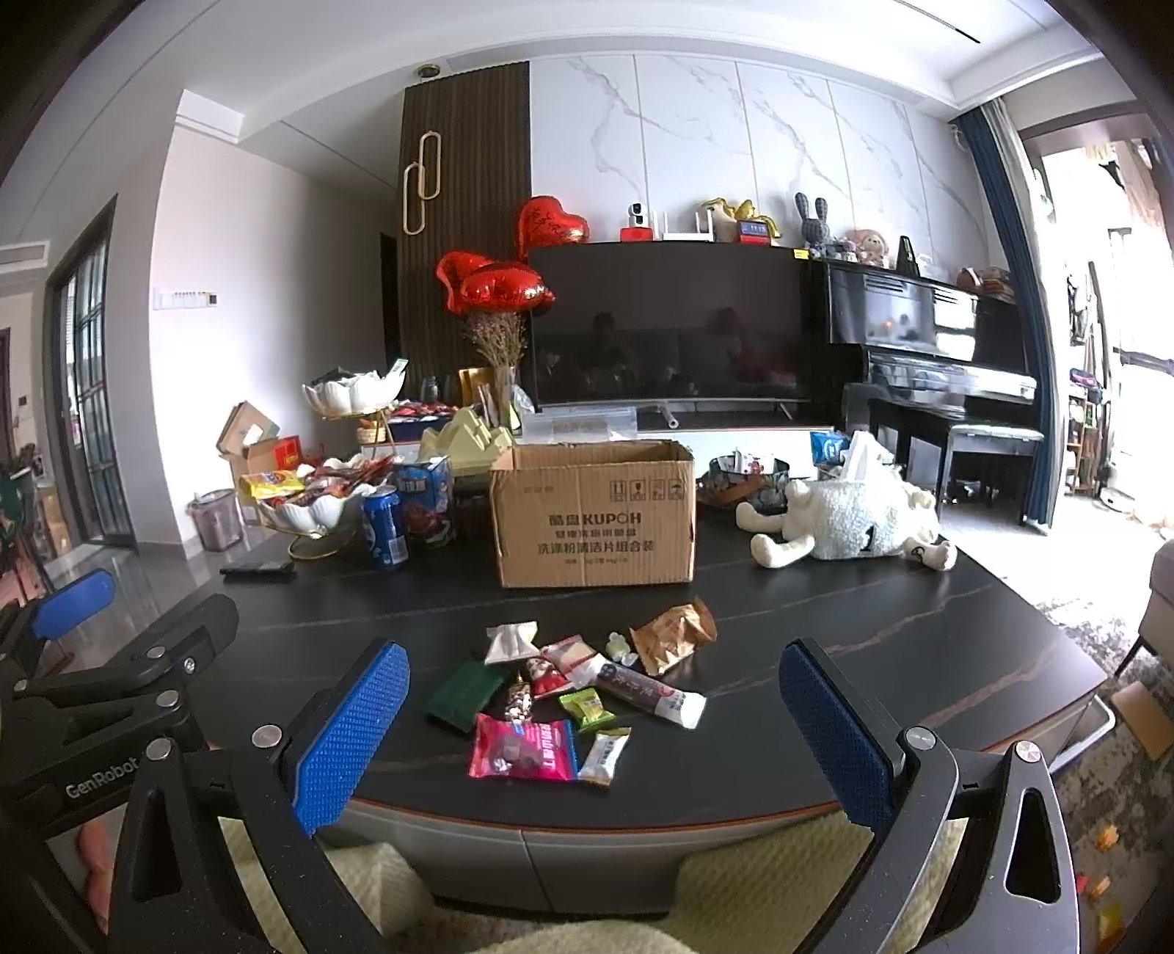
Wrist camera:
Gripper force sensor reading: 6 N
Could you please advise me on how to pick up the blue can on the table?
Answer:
Grip it gently around its sides and keep it upright so that it isn't dented or spilled.
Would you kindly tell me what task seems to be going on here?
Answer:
Probably sorting or packing small snacks
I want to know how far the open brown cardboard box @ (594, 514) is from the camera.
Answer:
50.6 centimetres
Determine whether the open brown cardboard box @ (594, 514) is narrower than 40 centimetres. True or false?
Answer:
true
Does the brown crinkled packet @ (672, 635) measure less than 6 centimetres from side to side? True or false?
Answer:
true
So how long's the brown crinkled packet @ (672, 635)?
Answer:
7.9 centimetres
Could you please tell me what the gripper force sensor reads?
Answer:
6 N
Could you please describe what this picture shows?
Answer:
It shows a living room seen from behind a gripper with blue pads, with small wrapped items and an open cardboard box on a dark table, and a television and a piano in the background.
